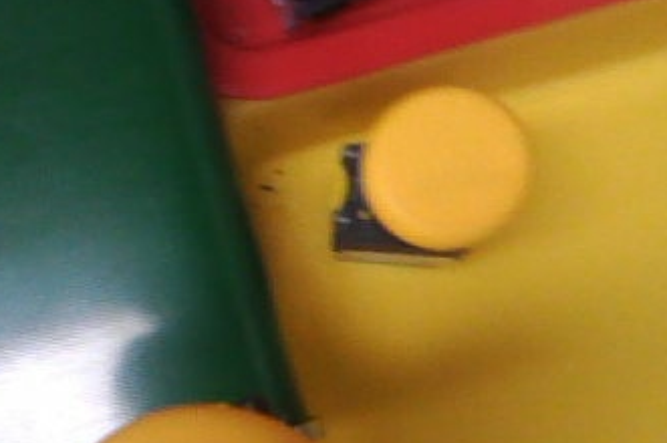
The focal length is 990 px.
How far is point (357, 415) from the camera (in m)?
0.293
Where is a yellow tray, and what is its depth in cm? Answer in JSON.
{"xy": [607, 391], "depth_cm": 29.5}
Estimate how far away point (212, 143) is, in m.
0.238
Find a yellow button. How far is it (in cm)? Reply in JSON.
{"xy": [446, 158], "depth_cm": 22.4}
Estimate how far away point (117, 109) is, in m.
0.234
